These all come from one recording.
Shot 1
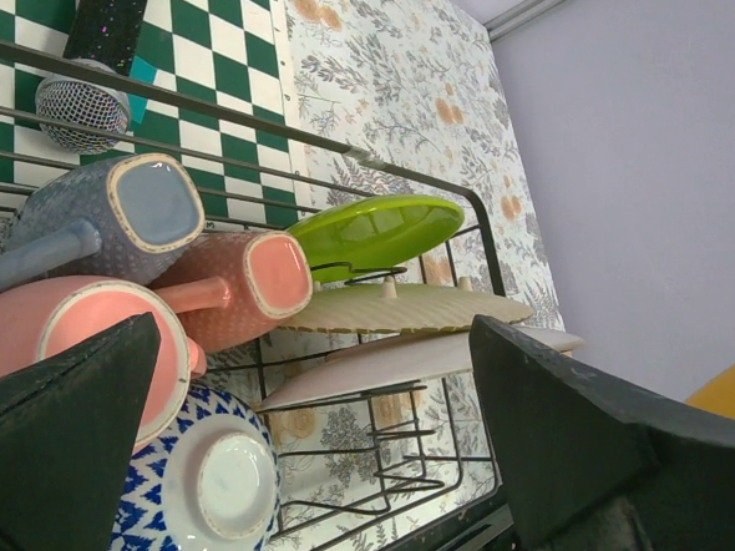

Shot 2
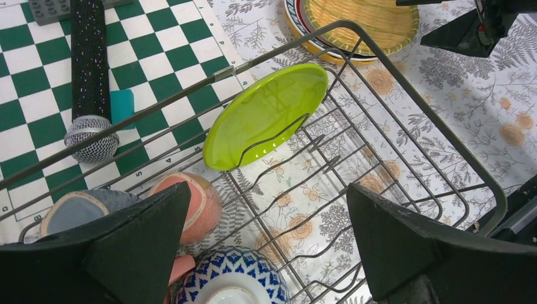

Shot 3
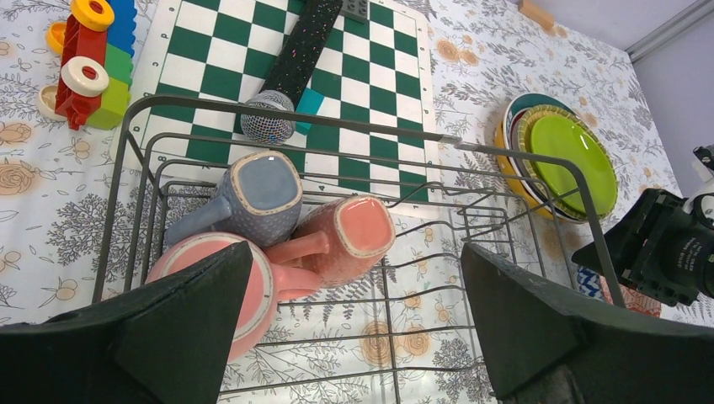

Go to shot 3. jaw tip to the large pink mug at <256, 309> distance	0.072 m
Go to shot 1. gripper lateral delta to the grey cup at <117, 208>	0.077 m left
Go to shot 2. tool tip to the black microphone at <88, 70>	0.296 m
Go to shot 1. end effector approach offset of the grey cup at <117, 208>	0.069 m
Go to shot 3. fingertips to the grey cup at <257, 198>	0.098 m
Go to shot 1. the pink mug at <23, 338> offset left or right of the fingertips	0.090 m left
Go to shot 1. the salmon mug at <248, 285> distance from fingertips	0.107 m
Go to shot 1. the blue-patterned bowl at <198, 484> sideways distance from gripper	0.052 m left
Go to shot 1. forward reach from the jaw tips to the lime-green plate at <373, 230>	0.147 m
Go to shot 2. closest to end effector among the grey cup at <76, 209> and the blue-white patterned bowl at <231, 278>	the blue-white patterned bowl
